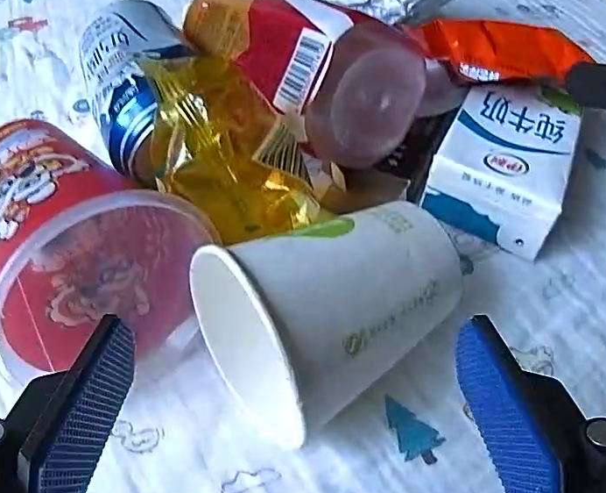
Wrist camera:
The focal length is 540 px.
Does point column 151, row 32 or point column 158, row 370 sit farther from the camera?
Point column 151, row 32

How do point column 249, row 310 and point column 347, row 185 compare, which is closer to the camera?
Point column 249, row 310

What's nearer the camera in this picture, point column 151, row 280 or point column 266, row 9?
Point column 151, row 280

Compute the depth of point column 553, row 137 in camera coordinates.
249 mm

